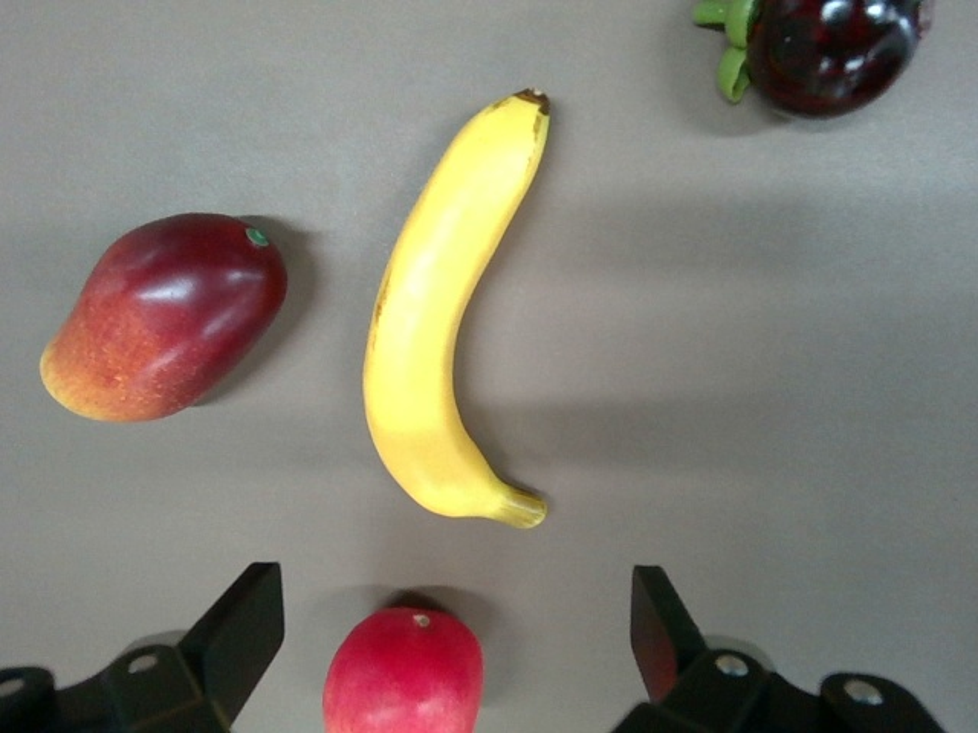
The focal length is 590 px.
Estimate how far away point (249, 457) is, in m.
0.303
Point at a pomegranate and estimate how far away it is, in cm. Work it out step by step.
Location: (404, 671)
Edge pixels: (329, 669), (483, 669)
Size in pixels = 483 − 329 = 154 px
Physical size ≈ 7.2 cm
Distance = focal length × physical size / size in pixels = 590 × 7.2 / 154 = 27.6 cm
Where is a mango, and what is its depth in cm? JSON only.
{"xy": [159, 313], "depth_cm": 22.7}
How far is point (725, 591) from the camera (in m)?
0.301
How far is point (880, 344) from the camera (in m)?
0.264
